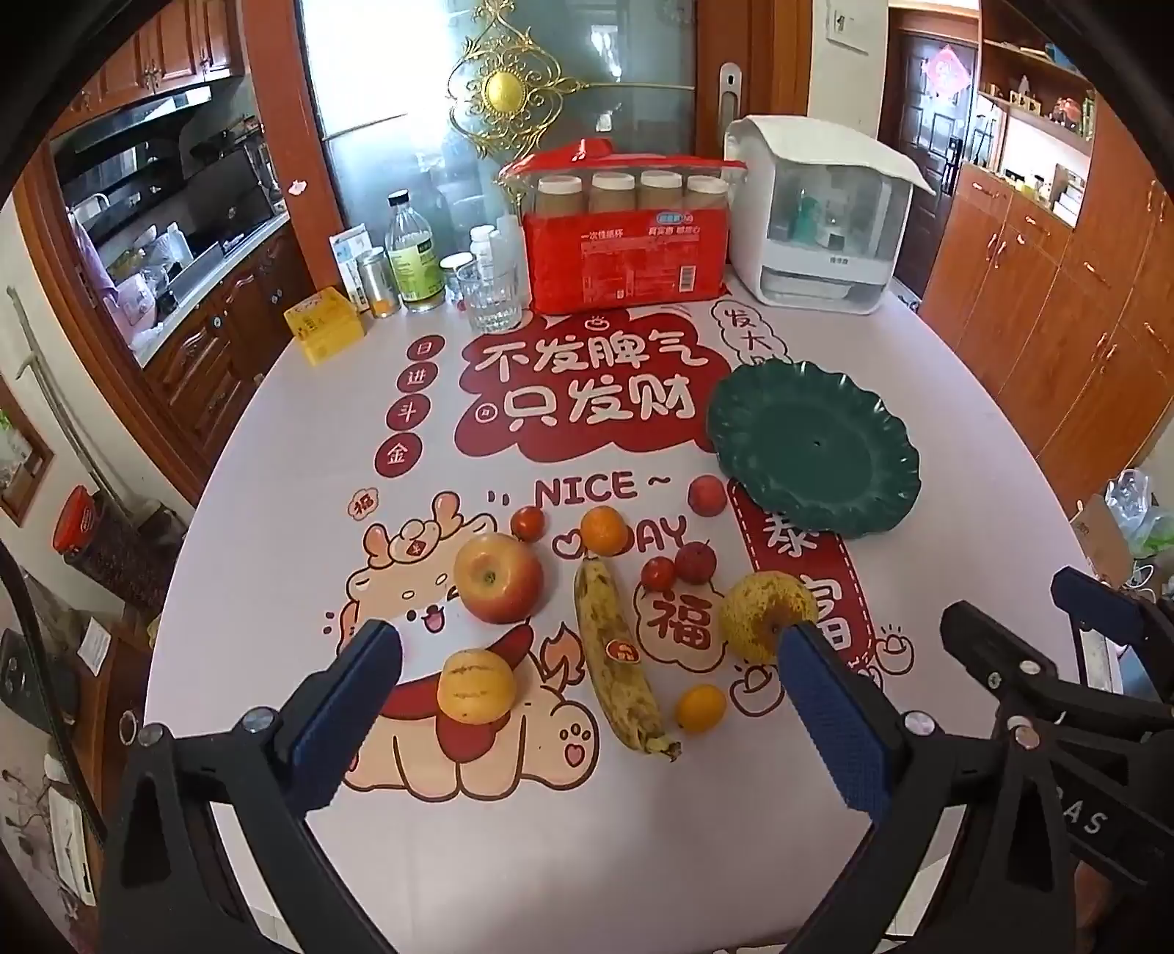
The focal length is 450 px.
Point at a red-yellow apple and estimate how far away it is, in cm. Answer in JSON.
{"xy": [495, 571], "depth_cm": 30.5}
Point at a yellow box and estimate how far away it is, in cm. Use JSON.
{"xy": [323, 323], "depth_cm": 56.3}
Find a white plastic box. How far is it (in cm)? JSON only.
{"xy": [821, 203], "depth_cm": 46.3}
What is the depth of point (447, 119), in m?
0.48
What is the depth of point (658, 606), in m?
0.34
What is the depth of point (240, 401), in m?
1.28
